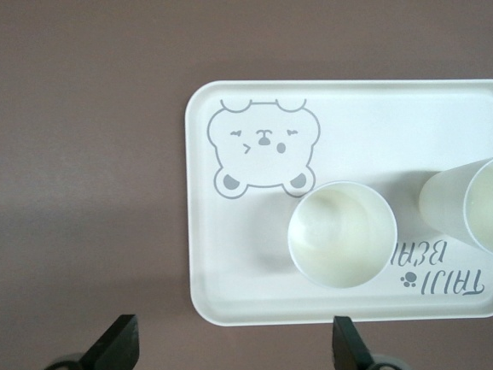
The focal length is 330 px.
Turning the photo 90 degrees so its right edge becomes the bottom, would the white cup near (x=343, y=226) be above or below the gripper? below
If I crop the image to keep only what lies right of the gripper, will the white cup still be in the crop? yes
